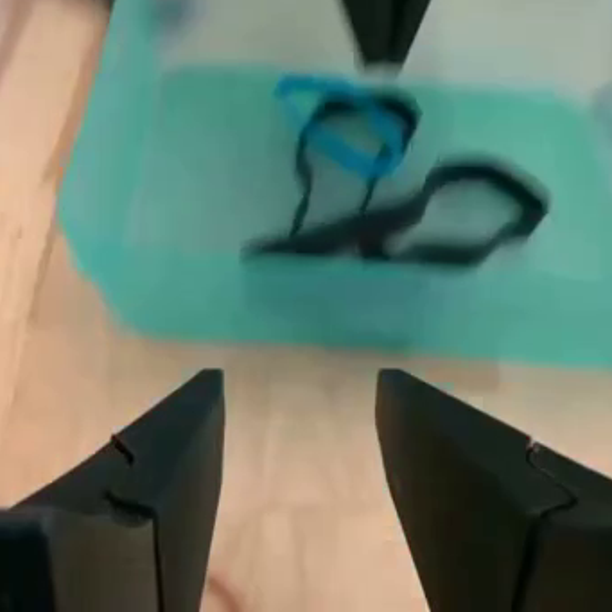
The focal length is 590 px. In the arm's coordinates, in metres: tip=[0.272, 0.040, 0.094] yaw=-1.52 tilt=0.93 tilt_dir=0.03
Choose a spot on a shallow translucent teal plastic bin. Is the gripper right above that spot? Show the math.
Shallow translucent teal plastic bin: at (568, 81)
Going straight down, the gripper lands at: (261, 515)
Error right in the picture ≈ 0.175 m
Error up in the picture ≈ 0.234 m
Picture right, in the arm's axes = (cos(yaw), sin(yaw)) = (cos(-1.52), sin(-1.52)) = (0.051, -0.999)
Picture up, in the arm's axes = (-sin(yaw), cos(yaw)) = (0.999, 0.051)
Move = error right × picture right + error up × picture up = 0.175 × (0.051, -0.999) + 0.234 × (0.999, 0.051) = (0.243, -0.163) m
New position = tip + move = (0.272, 0.040) + (0.243, -0.163) = (0.515, -0.123) m
Distance to move = √(0.243² + (-0.163)²) = 0.293 m
Lined up (within 0.02 m)? 0.293 ≥ 0.02, so no
